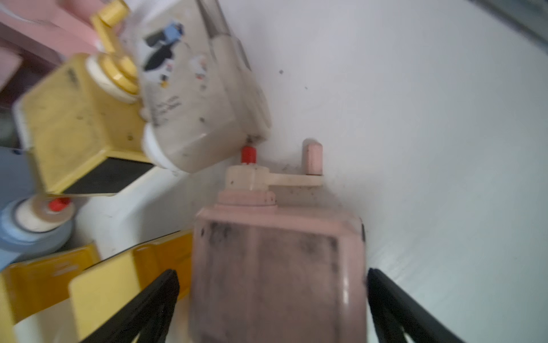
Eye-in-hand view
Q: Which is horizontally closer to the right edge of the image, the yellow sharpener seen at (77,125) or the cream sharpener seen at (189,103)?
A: the cream sharpener
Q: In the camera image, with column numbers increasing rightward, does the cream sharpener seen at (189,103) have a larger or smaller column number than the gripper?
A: smaller
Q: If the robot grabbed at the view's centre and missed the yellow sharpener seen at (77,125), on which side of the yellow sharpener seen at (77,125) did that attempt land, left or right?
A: right
